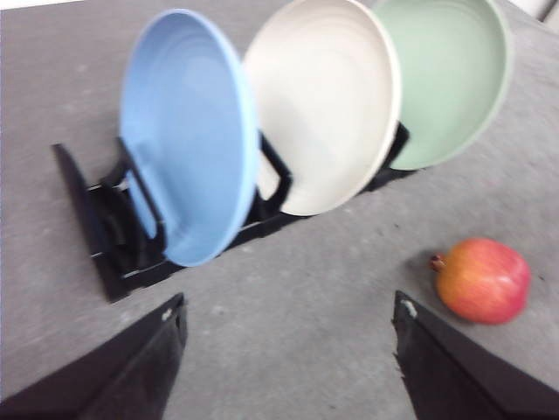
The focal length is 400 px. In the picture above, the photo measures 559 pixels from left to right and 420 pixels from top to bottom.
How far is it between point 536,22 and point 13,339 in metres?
1.027

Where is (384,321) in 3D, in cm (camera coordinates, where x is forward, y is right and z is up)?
(38.1, 9.0, -10.7)

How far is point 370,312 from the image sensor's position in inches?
15.13

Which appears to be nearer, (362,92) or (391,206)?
(362,92)

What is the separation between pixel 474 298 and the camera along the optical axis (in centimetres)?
35.5

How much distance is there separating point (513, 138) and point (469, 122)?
0.216m

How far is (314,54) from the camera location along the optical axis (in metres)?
0.395

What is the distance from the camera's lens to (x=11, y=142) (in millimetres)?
429

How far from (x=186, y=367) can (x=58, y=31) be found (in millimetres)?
498

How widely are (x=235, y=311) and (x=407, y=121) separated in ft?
0.974

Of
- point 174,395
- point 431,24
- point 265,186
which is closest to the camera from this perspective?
point 174,395

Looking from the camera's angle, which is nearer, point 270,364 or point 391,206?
point 270,364

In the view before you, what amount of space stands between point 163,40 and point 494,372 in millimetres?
346

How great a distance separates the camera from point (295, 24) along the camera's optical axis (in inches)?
15.67

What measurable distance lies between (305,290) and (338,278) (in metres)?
0.038

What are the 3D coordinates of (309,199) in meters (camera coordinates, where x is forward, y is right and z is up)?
(0.394, 0.019, 0.010)

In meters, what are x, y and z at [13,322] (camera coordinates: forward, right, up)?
(0.326, -0.227, -0.093)

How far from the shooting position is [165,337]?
0.104 m

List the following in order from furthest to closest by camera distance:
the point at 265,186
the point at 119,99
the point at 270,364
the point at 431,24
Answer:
the point at 119,99 → the point at 431,24 → the point at 265,186 → the point at 270,364

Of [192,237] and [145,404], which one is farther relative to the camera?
[192,237]

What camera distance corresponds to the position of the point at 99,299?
1.144 ft

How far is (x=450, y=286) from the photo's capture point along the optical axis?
0.370 m

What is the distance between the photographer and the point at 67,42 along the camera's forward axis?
21.32 inches
